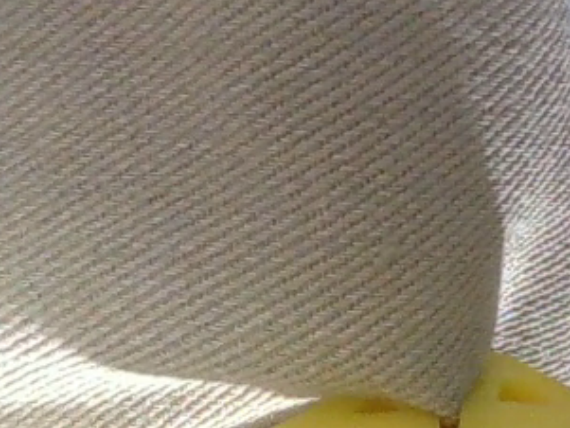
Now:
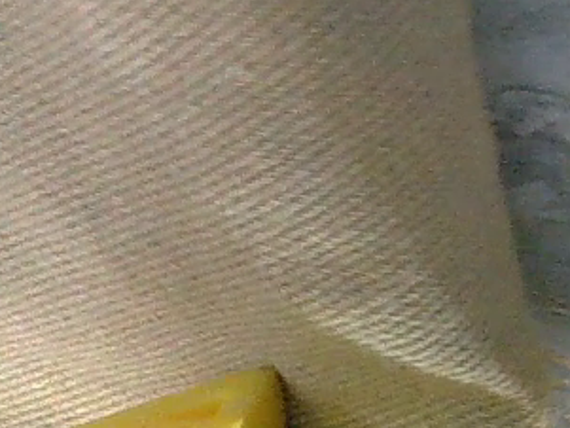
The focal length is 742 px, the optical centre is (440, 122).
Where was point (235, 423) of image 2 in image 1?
moved
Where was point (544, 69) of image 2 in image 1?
out of view
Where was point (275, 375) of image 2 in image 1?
moved
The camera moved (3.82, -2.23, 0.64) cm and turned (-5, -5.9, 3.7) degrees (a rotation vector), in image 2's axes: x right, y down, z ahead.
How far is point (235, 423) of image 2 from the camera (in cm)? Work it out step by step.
Same point in image 1: it moved, so can't triangulate
Estimated depth ≈ 7.5 cm
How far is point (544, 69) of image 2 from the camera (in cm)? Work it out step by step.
Same point in image 1: out of view, so can't triangulate
Estimated depth ≈ 8.0 cm
